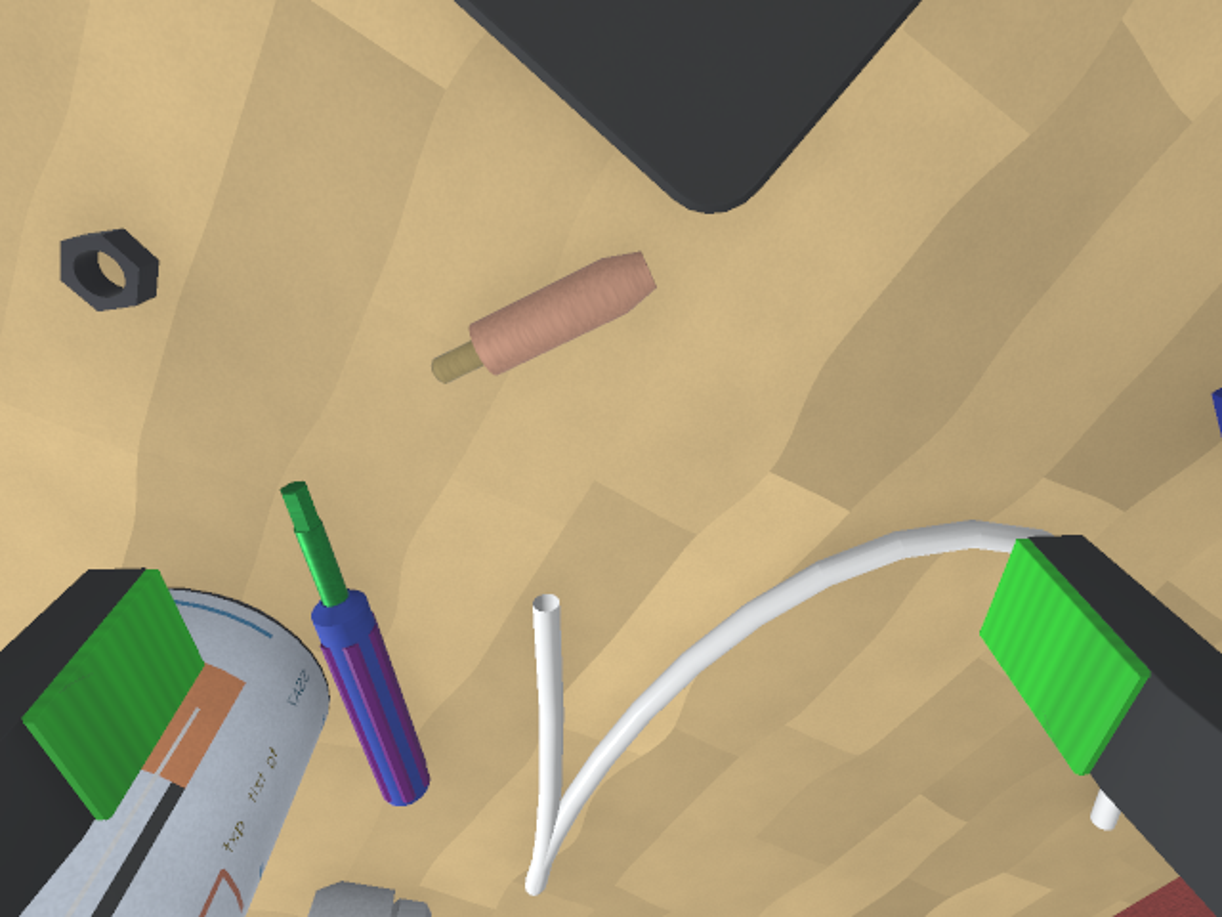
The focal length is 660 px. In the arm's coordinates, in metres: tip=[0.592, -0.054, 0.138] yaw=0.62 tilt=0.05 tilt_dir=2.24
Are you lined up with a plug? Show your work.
Plug: pixel (550, 318)
Where the gripper would land: (591, 408)
Offset right in the image ≈ -0.007 m
Offset up in the image ≈ 0.023 m
Image right, in the arm's axes = (cos(yaw), sin(yaw)) = (cos(0.62), sin(0.62)) = (0.814, 0.581)
Image up, in the arm's axes = (-sin(yaw), cos(yaw)) = (-0.581, 0.814)
Move = offset right × image right + offset up × image up = -0.007 × (0.814, 0.581) + 0.023 × (-0.581, 0.814) = (-0.019, 0.015) m
Goal = tip + move = (0.592, -0.054) + (-0.019, 0.015) = (0.573, -0.039) m
Length of the move = √((-0.019)² + 0.015²) = 0.024 m
Lined up (within 0.02 m)? 0.024 ≥ 0.02, so no
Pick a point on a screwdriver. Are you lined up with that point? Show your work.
Screwdriver: pixel (359, 661)
Where the gripper would land: (591, 408)
Offset right in the image ≈ -0.057 m
Offset up in the image ≈ -0.059 m
Image right, in the arm's axes = (cos(yaw), sin(yaw)) = (cos(0.62), sin(0.62)) = (0.814, 0.581)
Image up, in the arm's axes = (-sin(yaw), cos(yaw)) = (-0.581, 0.814)
Move = offset right × image right + offset up × image up = -0.057 × (0.814, 0.581) + (-0.059) × (-0.581, 0.814) = (-0.012, -0.081) m
Goal = tip + move = (0.592, -0.054) + (-0.012, -0.081) = (0.580, -0.135) m
Length of the move = √((-0.012)² + (-0.081)²) = 0.082 m
Lined up (within 0.02 m)? 0.082 ≥ 0.02, so no
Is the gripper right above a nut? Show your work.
Nut: pixel (96, 281)
Where the gripper would land: (591, 408)
Offset right in the image ≈ -0.091 m
Offset up in the image ≈ 0.031 m
Image right, in the arm's axes = (cos(yaw), sin(yaw)) = (cos(0.62), sin(0.62)) = (0.814, 0.581)
Image up, in the arm's axes = (-sin(yaw), cos(yaw)) = (-0.581, 0.814)
Move = offset right × image right + offset up × image up = -0.091 × (0.814, 0.581) + 0.031 × (-0.581, 0.814) = (-0.092, -0.028) m
Goal = tip + move = (0.592, -0.054) + (-0.092, -0.028) = (0.500, -0.082) m
Length of the move = √((-0.092)² + (-0.028)²) = 0.096 m
Lined up (within 0.02 m)? 0.096 ≥ 0.02, so no
